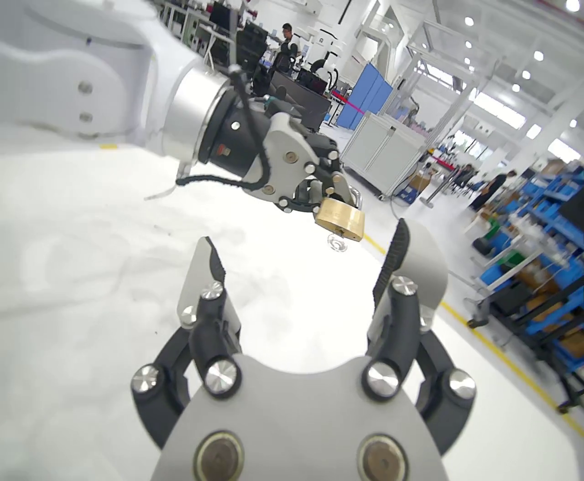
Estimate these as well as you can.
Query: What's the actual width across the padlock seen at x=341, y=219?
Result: 29 mm
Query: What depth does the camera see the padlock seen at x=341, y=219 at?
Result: 197 mm
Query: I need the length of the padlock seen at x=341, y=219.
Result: 45 mm
